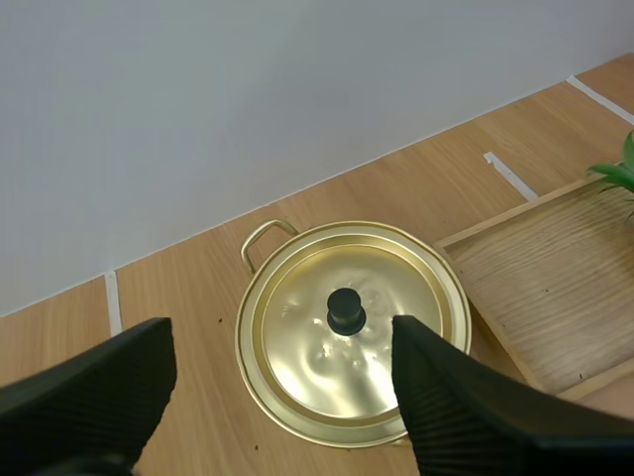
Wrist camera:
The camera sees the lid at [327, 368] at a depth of 26.8 centimetres.
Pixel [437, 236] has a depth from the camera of 39.7 centimetres.
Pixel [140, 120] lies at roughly 32.1 centimetres from the camera.
